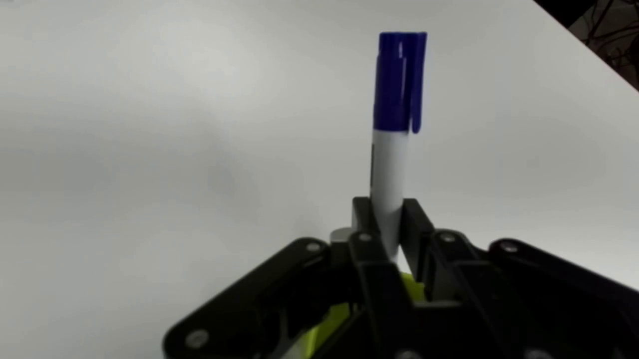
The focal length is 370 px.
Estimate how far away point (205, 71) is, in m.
0.321
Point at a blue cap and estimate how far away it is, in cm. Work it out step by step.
Position in the image: (402, 45)
Opposite edges: (396, 131), (402, 32)
Apparent size = √((402 − 396)² + (131 − 32)²) = 99 px
Real size ≈ 3.6 cm
Distance from the camera = focal length × real size ÷ apparent size = 370 × 3.6 ÷ 99 = 13.5 cm
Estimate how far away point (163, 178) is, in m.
0.292
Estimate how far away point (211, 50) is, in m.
0.327
